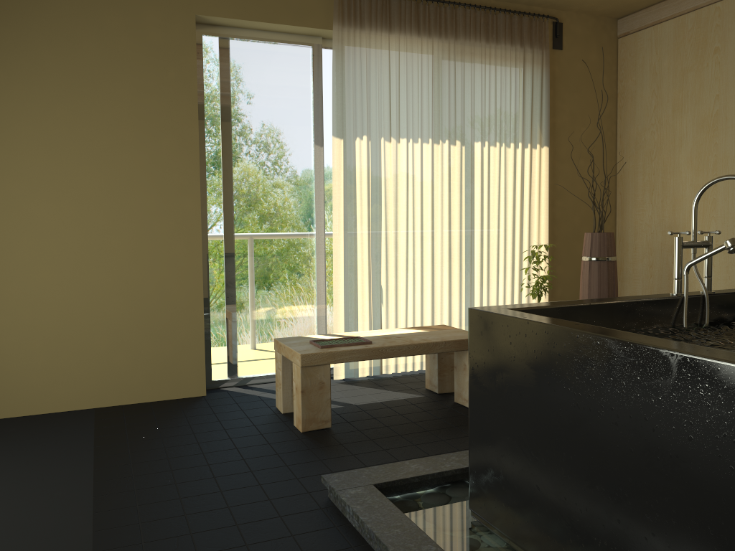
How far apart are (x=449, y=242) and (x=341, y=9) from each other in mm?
1717

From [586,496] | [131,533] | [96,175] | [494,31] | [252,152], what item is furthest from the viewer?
[494,31]

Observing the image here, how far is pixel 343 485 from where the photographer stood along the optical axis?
92.2 inches

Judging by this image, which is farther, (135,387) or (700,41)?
(700,41)

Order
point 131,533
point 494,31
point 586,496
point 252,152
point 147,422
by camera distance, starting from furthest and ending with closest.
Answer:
point 494,31, point 252,152, point 147,422, point 131,533, point 586,496

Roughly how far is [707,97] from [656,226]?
38.1 inches

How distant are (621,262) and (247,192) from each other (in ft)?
9.91

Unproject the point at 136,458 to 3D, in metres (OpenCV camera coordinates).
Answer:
(-1.04, 0.87, 2.88)

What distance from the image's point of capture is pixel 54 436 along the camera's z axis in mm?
3197

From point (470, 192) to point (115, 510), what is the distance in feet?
10.3

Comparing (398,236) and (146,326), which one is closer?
(146,326)

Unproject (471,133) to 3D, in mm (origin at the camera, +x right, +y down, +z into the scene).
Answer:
(741, -944, 4547)

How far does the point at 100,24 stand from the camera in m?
3.61

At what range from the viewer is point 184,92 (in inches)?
150

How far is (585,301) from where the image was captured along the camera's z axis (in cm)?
229

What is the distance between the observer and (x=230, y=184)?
4.11m

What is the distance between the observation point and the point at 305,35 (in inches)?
167

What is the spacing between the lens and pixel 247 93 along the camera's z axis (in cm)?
412

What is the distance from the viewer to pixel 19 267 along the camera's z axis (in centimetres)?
351

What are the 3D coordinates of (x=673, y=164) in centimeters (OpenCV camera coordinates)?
(222, -74, 462)

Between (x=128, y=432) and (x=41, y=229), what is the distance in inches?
49.1

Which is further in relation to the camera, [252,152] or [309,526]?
[252,152]

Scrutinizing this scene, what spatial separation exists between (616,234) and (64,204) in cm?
404
